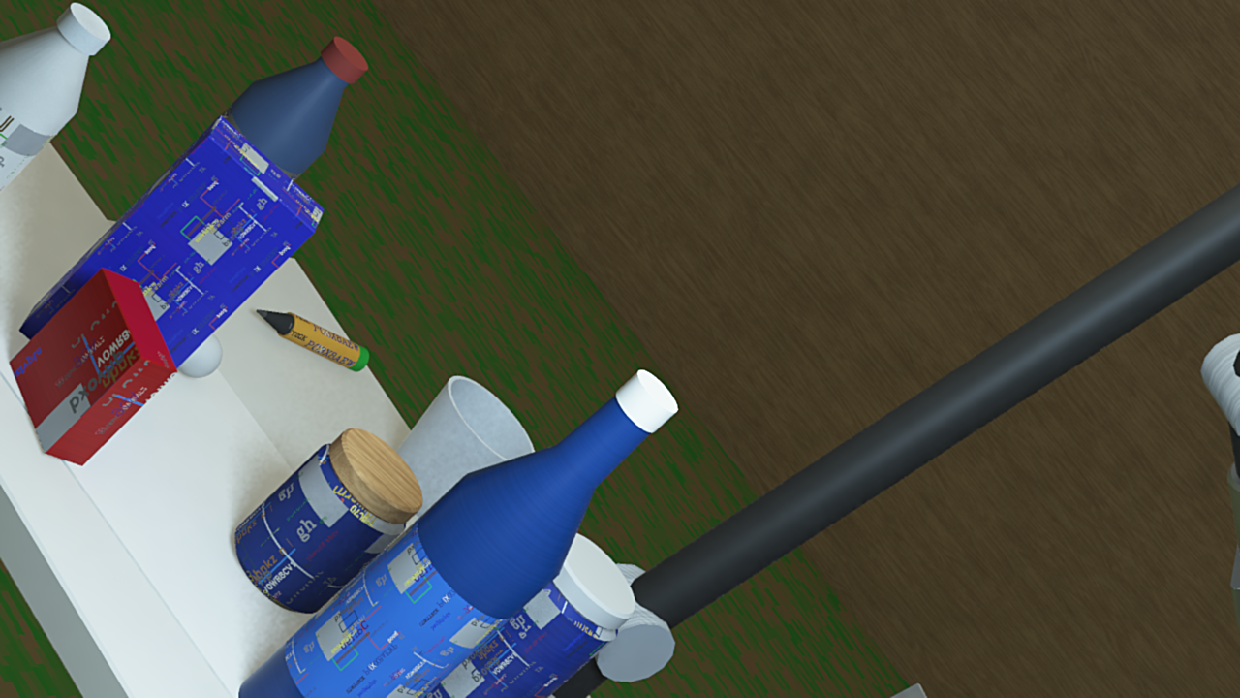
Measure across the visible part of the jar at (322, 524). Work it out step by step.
True size ≈ 11.7 cm
Edges: (257, 588), (397, 454)
Size in pixels = √((397 − 257)² + (588 − 454)²) = 194 px
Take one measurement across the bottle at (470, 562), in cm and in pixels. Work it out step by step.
True size ≈ 7.4 cm
Edges: (425, 513), (516, 612)
Size in pixels = √((516 − 425)² + (612 − 513)²) = 134 px
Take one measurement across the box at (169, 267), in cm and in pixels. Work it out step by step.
True size ≈ 8.7 cm
Edges: (119, 218), (223, 321)
Size in pixels = √((223 − 119)² + (321 − 218)²) = 146 px
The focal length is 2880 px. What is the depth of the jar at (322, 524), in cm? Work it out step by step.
Depth = focal length × true size / size in pixels = 2880 × 11.7 / 194 = 173.7 cm
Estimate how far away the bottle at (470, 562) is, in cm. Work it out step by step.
Depth = focal length × true size / size in pixels = 2880 × 7.4 / 134 = 159.0 cm
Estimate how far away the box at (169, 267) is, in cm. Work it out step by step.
Depth = focal length × true size / size in pixels = 2880 × 8.7 / 146 = 171.6 cm
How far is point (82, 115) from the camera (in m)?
3.948
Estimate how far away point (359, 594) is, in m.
1.599
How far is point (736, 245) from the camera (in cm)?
499.3
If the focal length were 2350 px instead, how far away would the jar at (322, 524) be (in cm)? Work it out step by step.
Depth = focal length × true size / size in pixels = 2350 × 11.7 / 194 = 141.7 cm
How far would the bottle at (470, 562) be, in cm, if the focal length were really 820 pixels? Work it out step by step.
Depth = focal length × true size / size in pixels = 820 × 7.4 / 134 = 45.3 cm
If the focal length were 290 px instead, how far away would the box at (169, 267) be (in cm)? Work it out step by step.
Depth = focal length × true size / size in pixels = 290 × 8.7 / 146 = 17.3 cm
